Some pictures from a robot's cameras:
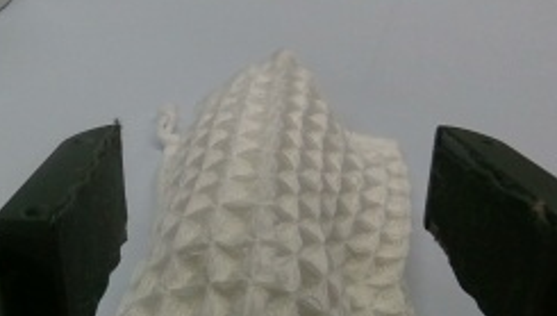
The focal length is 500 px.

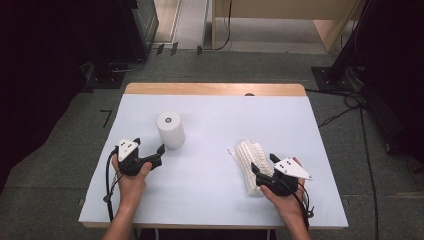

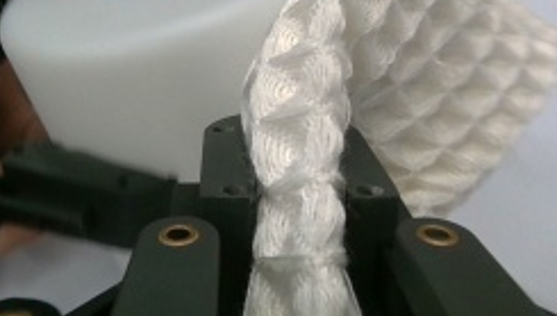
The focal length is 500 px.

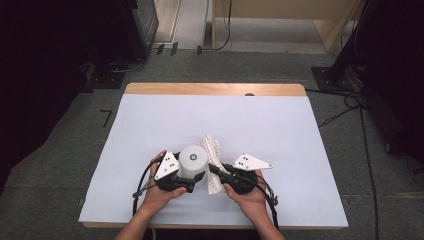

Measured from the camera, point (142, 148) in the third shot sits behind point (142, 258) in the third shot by 79 mm.
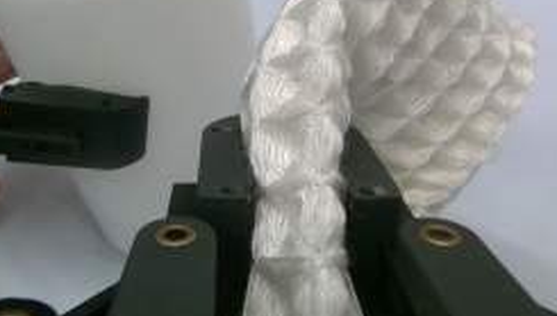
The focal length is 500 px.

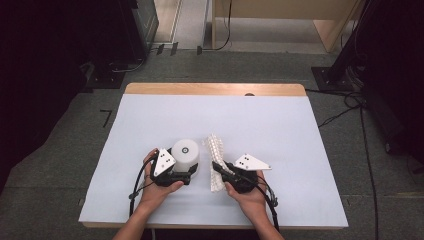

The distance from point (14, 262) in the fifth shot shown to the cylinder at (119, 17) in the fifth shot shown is 142 mm.
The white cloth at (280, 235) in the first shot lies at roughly 127 mm from the camera.
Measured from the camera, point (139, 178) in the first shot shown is 215 mm away.
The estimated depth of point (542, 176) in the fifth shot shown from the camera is 205 mm.
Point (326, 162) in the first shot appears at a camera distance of 173 mm.
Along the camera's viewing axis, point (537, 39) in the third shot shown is 160 mm out.
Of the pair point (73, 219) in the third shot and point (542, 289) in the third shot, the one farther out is point (542, 289) in the third shot.
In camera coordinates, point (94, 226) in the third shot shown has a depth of 132 mm.
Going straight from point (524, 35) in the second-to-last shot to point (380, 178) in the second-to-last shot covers 85 mm.
